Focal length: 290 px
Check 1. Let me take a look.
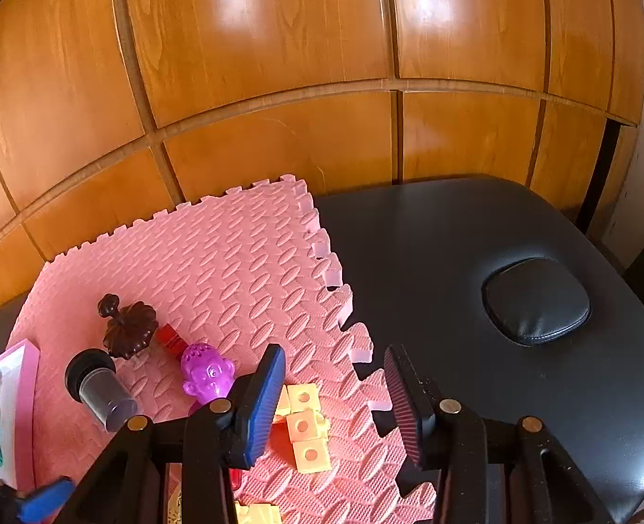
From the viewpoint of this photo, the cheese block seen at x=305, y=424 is 6 inches away.
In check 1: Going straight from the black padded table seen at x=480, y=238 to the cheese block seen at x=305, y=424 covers 13 inches.
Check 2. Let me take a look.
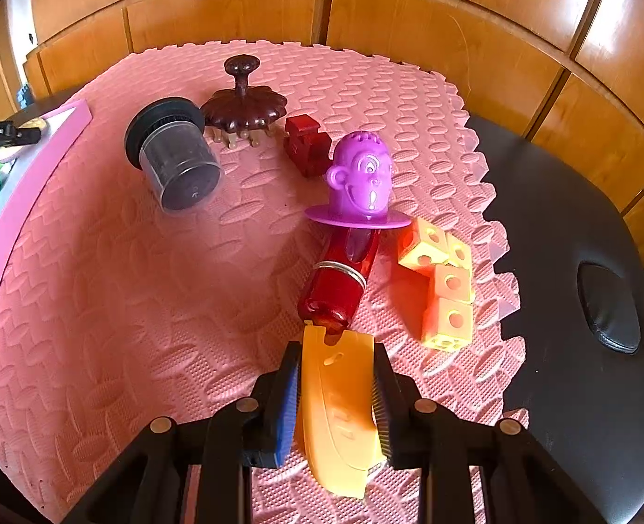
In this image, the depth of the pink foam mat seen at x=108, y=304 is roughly 5 inches.
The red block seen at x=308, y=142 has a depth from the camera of 7 inches.
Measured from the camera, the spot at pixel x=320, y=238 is 7 inches away.
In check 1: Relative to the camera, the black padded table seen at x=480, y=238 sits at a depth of 14 inches.
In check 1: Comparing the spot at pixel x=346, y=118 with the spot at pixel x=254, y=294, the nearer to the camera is the spot at pixel x=254, y=294.
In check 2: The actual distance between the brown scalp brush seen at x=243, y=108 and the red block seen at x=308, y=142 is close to 2 inches.
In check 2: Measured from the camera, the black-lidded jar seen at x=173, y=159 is 5 inches away.
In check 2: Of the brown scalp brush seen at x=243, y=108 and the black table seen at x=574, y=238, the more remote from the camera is the black table.
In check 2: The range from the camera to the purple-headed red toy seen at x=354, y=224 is 5 inches.
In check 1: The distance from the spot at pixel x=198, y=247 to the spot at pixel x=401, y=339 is 11 inches.
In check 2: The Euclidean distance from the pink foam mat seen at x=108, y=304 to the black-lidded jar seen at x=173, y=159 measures 4 inches.
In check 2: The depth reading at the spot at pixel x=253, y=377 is 5 inches.
